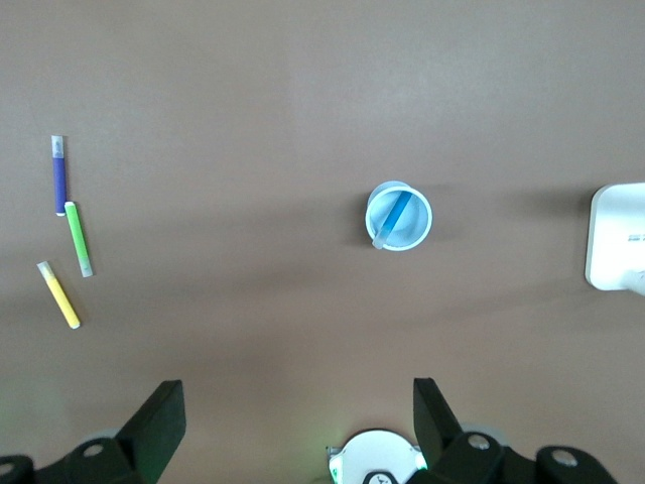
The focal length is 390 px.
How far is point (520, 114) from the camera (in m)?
0.58
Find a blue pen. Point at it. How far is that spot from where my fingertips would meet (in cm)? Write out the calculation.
Where the fingertips would meet: pixel (299, 385), depth: about 16.4 cm
Blue pen: pixel (56, 140), depth: about 62.8 cm
Ahead = object depth - fingertip depth = 62.8 - 16.4 = 46.4 cm
Right of the fingertips: about -42.5 cm
Down from the fingertips: about -22.7 cm
Straight-line distance = sqrt(ahead^2 + right^2 + down^2) = sqrt(46.4^2 + (-42.5)^2 + (-22.7)^2) = 66.9 cm
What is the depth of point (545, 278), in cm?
64.1
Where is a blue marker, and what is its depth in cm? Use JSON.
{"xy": [379, 241], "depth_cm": 53.6}
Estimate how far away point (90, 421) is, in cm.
77.2
